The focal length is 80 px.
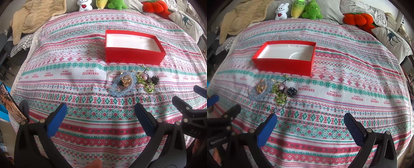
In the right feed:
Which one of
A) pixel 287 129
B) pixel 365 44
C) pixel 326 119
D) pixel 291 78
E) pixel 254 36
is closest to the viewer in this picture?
pixel 287 129

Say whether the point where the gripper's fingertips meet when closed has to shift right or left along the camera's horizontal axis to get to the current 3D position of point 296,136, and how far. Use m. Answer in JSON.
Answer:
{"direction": "left", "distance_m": 0.030}

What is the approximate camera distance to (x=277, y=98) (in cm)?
18.4

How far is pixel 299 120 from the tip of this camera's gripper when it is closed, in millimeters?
46

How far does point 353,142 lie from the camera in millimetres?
140

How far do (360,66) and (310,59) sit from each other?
0.194 metres

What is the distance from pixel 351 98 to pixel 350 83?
49 mm

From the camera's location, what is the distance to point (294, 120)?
0.518ft

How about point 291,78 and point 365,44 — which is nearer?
point 291,78

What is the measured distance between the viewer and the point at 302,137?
14.3 centimetres

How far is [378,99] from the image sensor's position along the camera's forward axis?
19.4 cm

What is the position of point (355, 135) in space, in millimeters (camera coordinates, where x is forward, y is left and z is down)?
(68, -50, 49)

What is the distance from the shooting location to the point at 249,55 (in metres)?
0.236

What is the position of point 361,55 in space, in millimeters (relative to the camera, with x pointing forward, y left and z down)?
(289, -238, -164)

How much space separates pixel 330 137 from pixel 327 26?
0.502m

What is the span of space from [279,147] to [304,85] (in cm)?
16.2

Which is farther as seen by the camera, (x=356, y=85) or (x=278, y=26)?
(x=278, y=26)

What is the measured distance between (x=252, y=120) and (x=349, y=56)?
37.5 cm

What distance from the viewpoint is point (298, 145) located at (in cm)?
13.4

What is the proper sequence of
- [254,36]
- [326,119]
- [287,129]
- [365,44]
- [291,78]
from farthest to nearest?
[254,36], [365,44], [291,78], [326,119], [287,129]

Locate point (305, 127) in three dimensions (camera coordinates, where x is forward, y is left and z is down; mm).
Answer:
(151, 12, 74)

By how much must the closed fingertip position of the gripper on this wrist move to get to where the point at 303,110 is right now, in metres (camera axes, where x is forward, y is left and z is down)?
(0.046, 0.018, 0.008)

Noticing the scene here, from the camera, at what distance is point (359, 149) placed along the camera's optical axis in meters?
0.130

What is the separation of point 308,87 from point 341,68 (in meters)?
0.125

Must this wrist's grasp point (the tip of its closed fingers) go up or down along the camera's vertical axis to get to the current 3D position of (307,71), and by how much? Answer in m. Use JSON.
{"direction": "up", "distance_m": 0.087}

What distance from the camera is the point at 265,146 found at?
0.402ft

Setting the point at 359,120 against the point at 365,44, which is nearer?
the point at 359,120
